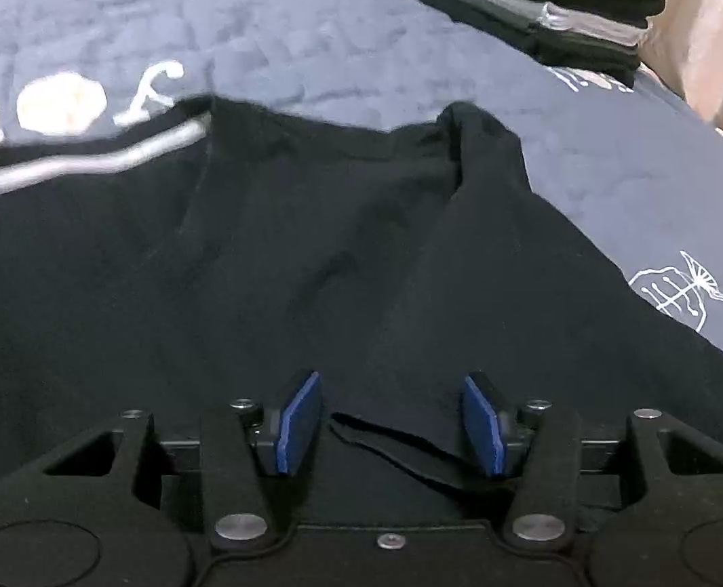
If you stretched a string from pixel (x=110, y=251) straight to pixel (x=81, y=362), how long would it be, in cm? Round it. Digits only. 6
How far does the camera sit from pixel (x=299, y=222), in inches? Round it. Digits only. 9
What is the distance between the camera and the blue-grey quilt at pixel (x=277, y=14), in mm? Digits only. 407
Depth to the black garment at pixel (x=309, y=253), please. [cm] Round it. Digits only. 21
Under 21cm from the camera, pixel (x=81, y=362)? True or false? True
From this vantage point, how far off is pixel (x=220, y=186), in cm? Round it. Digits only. 23
